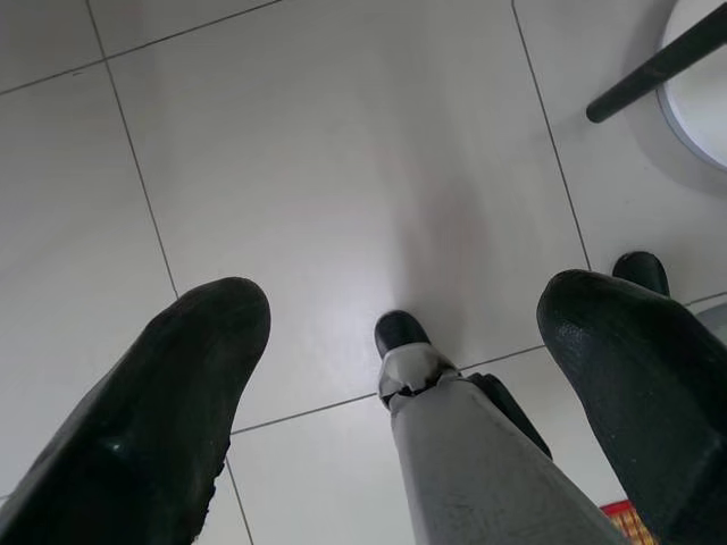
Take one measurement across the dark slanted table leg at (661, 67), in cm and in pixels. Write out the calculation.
Actual span ≈ 2.8 cm
Opposite edges: (653, 56), (670, 79)
Span in the image = √((670 − 653)² + (79 − 56)²) = 29 px
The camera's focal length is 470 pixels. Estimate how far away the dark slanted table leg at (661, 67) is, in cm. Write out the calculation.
Depth = focal length × actual span / span in the image = 470 × 2.8 / 29 = 45.4 cm
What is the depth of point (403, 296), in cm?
64.1
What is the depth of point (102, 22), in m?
0.66
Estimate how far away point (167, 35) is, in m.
0.65
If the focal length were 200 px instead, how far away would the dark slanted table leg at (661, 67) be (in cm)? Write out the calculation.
Depth = focal length × actual span / span in the image = 200 × 2.8 / 29 = 19.3 cm
